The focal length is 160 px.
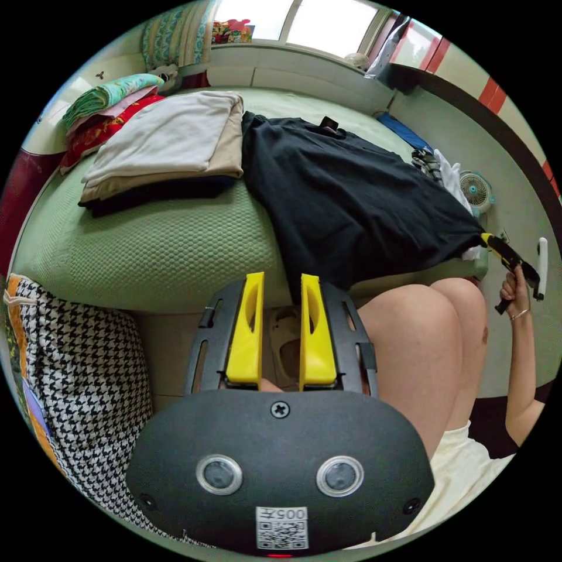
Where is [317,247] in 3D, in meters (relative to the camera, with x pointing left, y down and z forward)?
(-0.054, -0.061, 0.252)

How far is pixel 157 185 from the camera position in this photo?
7.68 inches

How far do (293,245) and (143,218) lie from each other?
256 mm

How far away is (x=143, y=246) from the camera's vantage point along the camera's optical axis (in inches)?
7.58

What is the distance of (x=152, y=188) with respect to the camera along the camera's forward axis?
0.637ft

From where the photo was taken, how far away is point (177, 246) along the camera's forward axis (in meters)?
0.21

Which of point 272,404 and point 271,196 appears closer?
point 272,404

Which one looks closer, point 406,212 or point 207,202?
point 207,202

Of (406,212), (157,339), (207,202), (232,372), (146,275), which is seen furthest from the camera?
(157,339)

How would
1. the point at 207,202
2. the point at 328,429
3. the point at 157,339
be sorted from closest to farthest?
the point at 328,429 → the point at 207,202 → the point at 157,339

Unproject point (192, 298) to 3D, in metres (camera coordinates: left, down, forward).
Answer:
(0.145, 0.021, 0.240)

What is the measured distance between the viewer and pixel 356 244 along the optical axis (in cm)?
26.4

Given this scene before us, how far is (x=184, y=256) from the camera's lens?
0.21m

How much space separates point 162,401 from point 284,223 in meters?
0.82

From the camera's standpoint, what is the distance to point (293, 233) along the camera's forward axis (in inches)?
9.43

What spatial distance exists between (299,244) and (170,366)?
2.296 feet

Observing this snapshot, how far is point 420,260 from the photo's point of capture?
0.30 m

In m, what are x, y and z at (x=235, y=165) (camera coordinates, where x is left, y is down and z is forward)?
(0.080, -0.199, 0.224)

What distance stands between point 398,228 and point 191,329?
0.76m

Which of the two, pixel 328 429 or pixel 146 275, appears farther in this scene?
pixel 146 275

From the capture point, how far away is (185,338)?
59.0 centimetres

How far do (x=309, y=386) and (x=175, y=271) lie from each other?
23.5cm

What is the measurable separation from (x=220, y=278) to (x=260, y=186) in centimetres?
16.9
